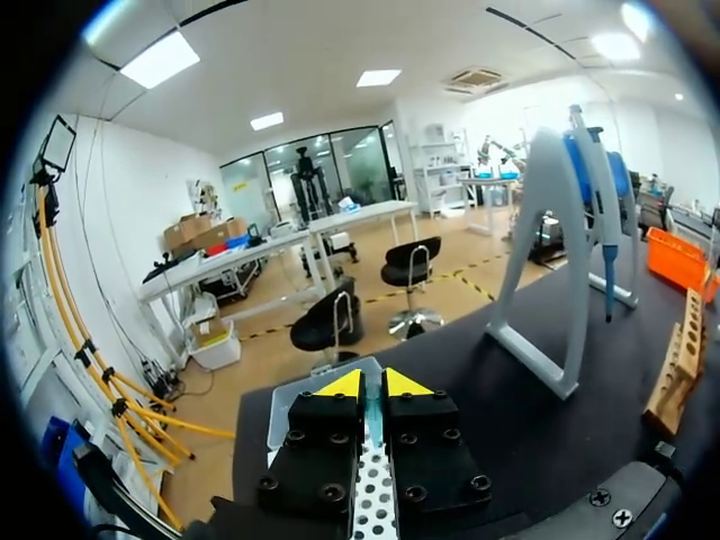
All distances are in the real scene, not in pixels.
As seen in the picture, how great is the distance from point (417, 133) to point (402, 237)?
2365mm

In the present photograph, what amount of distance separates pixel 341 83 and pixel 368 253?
2.705 m

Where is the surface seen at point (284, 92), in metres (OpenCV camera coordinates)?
(-1.269, -2.728, 2.459)

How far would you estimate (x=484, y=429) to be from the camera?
0.637 feet

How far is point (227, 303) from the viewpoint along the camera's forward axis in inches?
104.97

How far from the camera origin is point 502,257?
89.50 inches

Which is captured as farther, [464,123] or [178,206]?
[464,123]

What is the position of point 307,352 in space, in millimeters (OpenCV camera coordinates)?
(-444, 486, 1558)

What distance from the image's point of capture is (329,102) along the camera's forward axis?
134.62 inches

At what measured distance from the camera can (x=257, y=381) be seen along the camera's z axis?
4.430 feet

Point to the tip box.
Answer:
(371, 495)

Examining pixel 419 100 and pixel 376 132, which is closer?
pixel 419 100

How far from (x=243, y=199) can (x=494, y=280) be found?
546.0 cm

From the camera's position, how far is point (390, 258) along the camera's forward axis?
1.188 metres

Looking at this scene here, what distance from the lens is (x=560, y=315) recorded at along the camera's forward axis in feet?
1.002

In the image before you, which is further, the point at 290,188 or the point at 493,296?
the point at 290,188

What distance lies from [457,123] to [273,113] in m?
3.680

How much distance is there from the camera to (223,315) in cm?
235.6
